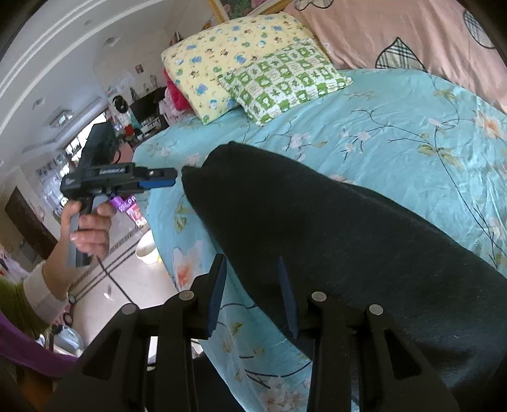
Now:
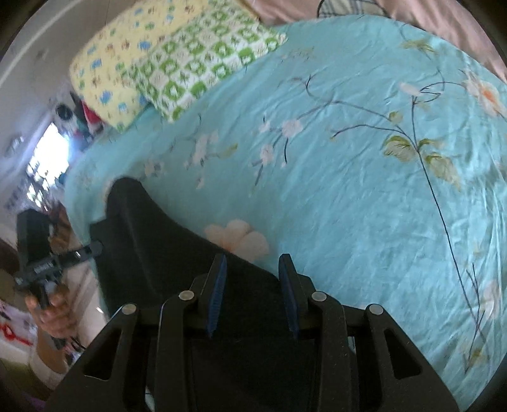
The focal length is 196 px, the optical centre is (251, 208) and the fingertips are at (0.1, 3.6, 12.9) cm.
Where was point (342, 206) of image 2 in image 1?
[397, 171]
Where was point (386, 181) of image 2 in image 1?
[420, 163]
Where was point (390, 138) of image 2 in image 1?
[421, 145]
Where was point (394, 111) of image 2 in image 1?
[424, 133]
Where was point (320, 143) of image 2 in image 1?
[382, 144]
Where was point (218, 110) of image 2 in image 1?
[306, 121]
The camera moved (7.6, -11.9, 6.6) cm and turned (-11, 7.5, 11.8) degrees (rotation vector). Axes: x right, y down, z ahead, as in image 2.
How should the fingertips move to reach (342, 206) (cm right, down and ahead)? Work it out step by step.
Same point in image 1: (397, 171)
Lens distortion: too large to triangulate
Depth by eye: about 13.6 cm
Right of the camera: about 6.8 cm
Down from the camera: about -0.2 cm
Offset = (right, down, depth) - fingertips = (6.8, -0.2, 13.6) - (0.1, 3.6, 12.9) = (6.7, -3.8, 0.7) cm
Between the fingers? no
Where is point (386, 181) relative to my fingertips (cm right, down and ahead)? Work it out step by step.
Same point in image 1: (420, 163)
Lens distortion: too large to triangulate
Depth by eye: about 12.6 cm
Right of the camera: about 10.6 cm
Down from the camera: about -2.1 cm
Offset = (right, down, depth) - fingertips = (10.6, -2.1, 12.6) - (0.1, 3.6, 12.9) = (10.5, -5.7, -0.3) cm
Between the fingers? no
